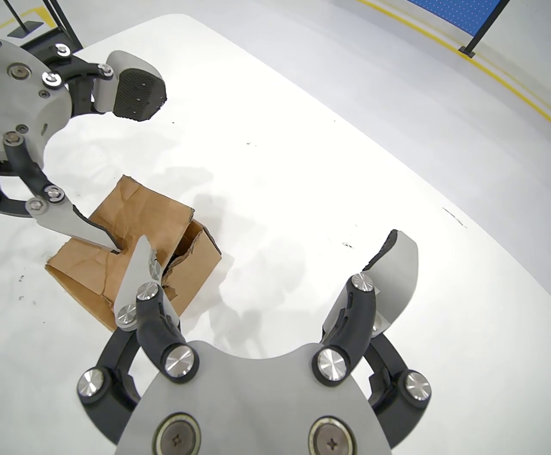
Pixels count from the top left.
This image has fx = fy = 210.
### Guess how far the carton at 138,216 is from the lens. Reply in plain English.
Somewhere near 13.8 centimeters.

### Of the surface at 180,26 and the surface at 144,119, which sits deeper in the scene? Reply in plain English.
I think the surface at 180,26.

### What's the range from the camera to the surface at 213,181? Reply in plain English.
The surface at 213,181 sits about 25.2 centimeters away.

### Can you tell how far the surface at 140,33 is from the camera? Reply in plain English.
Depth: 36.7 centimeters.

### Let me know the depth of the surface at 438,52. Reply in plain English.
Roughly 144.9 centimeters from the viewpoint.

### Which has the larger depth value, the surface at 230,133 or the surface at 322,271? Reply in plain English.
The surface at 230,133, I'd say.

